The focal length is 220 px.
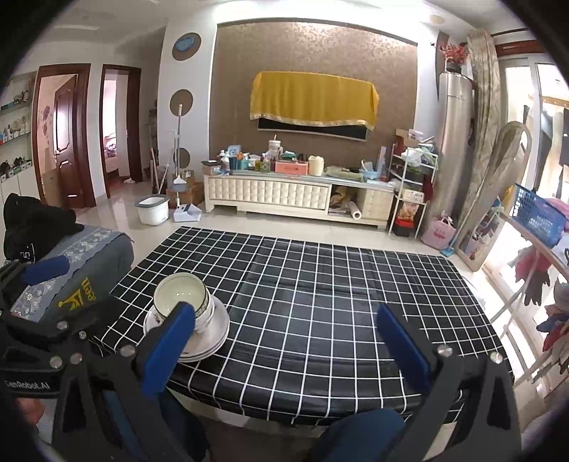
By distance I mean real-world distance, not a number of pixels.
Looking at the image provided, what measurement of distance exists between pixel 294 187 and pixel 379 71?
4.871ft

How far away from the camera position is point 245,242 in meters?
0.752

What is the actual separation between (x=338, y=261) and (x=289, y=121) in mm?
1600

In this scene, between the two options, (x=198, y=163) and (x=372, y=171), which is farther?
(x=198, y=163)

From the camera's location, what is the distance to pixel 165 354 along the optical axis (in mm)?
75

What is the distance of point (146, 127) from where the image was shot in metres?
2.686

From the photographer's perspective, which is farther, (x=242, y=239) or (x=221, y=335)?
(x=242, y=239)

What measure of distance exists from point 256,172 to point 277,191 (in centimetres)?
24.2

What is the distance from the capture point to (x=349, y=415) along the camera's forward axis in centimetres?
27.3

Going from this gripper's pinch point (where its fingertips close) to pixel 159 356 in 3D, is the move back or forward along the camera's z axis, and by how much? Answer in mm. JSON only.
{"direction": "back", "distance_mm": 59}

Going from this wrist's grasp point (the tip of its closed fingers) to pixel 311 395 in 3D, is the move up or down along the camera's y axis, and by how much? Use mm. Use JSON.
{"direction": "down", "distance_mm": 236}

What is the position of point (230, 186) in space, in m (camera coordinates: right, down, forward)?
(-0.492, -0.486, 1.862)

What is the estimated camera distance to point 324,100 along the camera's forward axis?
5.396 ft

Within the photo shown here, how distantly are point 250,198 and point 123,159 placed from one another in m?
3.124

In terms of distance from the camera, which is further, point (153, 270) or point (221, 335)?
point (153, 270)

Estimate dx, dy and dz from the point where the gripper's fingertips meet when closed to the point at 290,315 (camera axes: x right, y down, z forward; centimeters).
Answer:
(1.1, 13.5, 35.5)

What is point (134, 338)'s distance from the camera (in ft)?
1.179

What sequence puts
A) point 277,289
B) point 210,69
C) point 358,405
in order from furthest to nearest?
1. point 210,69
2. point 277,289
3. point 358,405

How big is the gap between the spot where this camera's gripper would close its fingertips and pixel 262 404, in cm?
29.4

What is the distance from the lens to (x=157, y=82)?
7.542 ft

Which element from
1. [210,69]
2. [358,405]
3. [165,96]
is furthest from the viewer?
[165,96]

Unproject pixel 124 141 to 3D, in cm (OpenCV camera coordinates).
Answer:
(-291.4, -179.5, 282.7)

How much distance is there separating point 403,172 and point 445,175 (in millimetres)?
455

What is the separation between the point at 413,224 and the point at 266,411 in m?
2.006

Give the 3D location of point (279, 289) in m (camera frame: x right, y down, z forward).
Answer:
(-0.016, 0.126, 0.558)

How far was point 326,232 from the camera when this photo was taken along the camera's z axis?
1.799m

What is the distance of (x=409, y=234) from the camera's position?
181.7 centimetres
